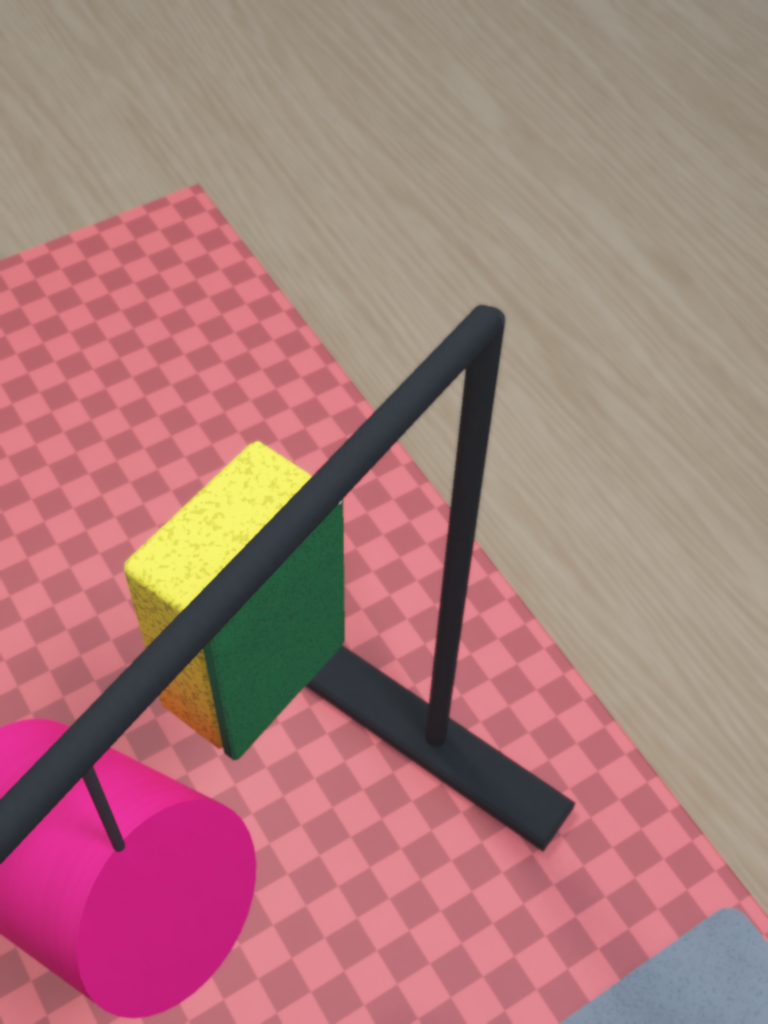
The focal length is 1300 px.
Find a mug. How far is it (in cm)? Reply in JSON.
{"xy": [130, 898], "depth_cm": 40.6}
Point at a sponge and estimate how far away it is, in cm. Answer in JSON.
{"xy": [266, 624], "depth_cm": 40.5}
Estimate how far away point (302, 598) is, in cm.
41.8
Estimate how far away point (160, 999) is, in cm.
42.4
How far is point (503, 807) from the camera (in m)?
0.68
